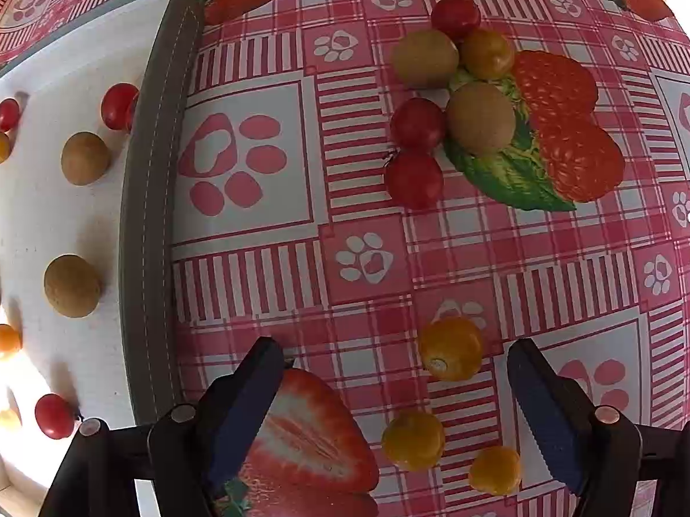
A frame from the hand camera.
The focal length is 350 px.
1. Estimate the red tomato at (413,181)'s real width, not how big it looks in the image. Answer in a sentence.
It measures about 1.9 centimetres.
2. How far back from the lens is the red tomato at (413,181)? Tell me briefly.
Roughly 11.2 centimetres from the viewpoint.
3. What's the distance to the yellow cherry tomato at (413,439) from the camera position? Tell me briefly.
10.2 centimetres from the camera.
